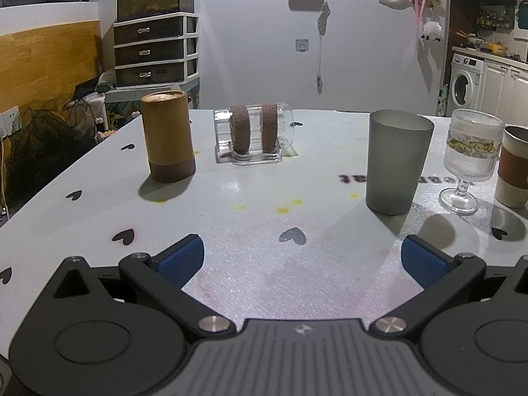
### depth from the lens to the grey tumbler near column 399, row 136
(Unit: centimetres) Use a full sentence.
The grey tumbler near column 399, row 136 appears at a camera distance of 30.0 centimetres.

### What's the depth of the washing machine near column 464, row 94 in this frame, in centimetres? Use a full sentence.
Looking through the camera, the washing machine near column 464, row 94 is about 276.6 centimetres away.

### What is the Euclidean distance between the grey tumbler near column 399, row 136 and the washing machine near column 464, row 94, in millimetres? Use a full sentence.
A straight line from the grey tumbler near column 399, row 136 to the washing machine near column 464, row 94 would be 3039 millimetres long.

